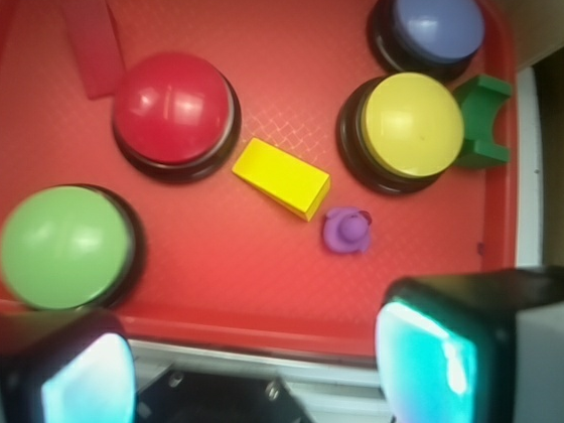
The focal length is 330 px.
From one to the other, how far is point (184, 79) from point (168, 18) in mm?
81

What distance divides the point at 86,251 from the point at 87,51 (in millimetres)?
140

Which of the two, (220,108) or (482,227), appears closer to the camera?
(220,108)

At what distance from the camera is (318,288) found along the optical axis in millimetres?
239

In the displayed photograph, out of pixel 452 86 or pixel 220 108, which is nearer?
pixel 220 108

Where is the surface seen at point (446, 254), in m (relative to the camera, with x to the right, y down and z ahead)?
(0.125, 0.032, 0.256)

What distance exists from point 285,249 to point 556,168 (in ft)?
0.81

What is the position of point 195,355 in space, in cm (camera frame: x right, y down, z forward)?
(-5.7, 9.5, 21.5)

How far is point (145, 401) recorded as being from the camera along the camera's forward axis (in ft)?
0.65

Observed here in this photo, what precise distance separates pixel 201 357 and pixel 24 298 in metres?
0.11

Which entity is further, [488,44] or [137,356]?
[488,44]

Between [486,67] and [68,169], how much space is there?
339 millimetres

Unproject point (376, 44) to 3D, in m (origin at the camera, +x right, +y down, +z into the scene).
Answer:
(0.072, -0.127, 0.253)

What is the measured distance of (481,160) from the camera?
0.25 metres

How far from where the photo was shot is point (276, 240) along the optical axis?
23.7cm

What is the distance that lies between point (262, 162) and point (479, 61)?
0.683ft

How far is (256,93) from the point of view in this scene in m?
0.24

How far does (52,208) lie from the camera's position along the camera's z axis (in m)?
0.18

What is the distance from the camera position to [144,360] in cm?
21.2

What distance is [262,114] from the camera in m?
0.24

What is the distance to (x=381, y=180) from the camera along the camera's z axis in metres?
0.23
